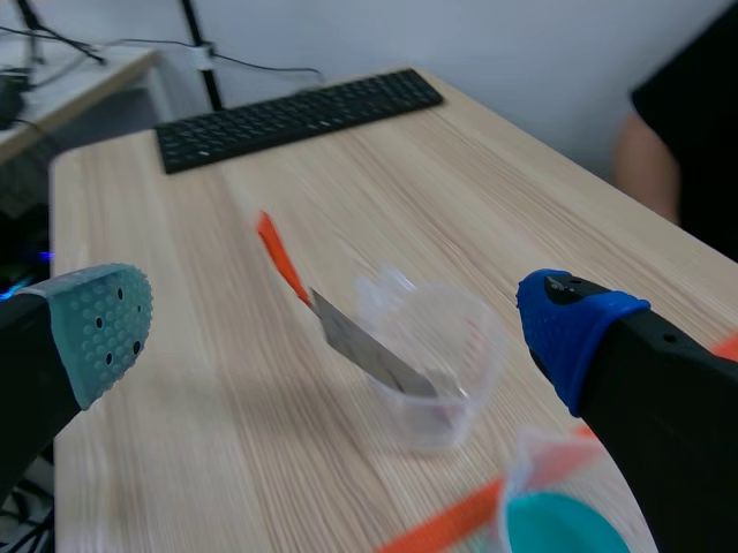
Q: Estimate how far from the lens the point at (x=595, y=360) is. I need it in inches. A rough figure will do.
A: 4 in
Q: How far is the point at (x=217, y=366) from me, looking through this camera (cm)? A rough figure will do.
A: 38 cm
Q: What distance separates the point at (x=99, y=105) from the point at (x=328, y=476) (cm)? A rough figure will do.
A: 96 cm
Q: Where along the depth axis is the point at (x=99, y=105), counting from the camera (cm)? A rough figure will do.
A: 93 cm
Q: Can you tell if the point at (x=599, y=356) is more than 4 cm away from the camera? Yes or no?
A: yes
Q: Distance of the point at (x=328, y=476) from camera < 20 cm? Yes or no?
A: no
